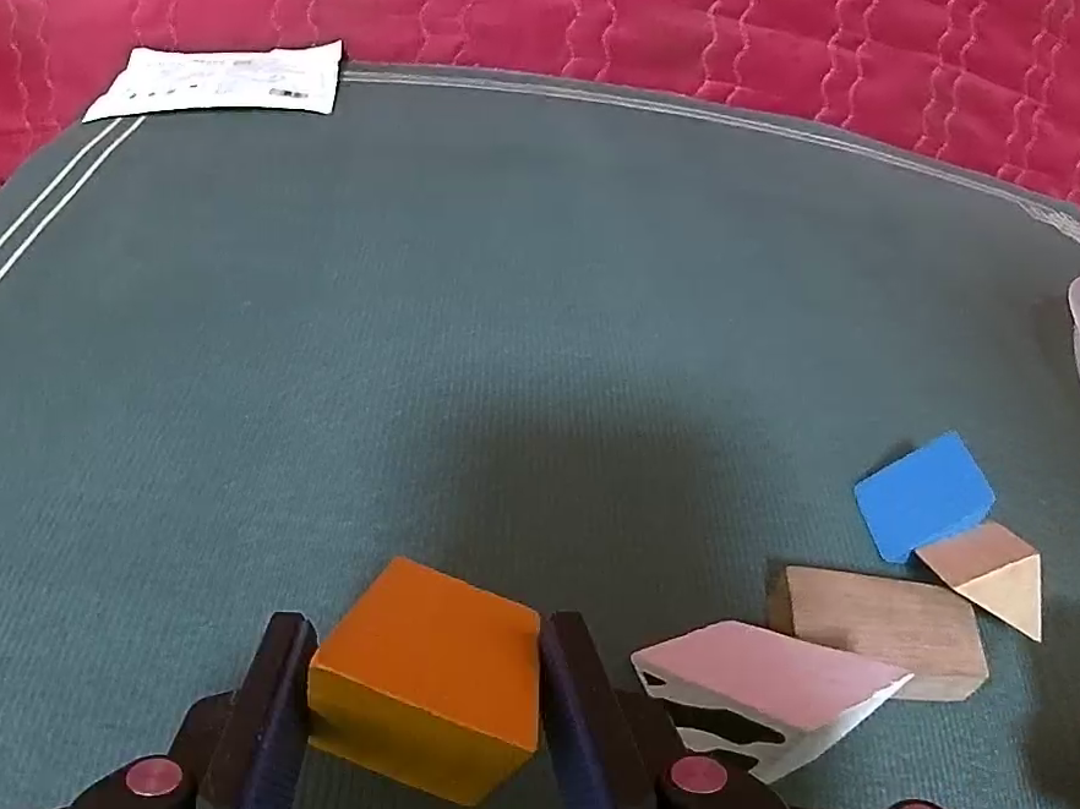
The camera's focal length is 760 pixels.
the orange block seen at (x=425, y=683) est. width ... 3 centimetres
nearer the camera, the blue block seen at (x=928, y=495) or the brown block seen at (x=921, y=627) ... The brown block
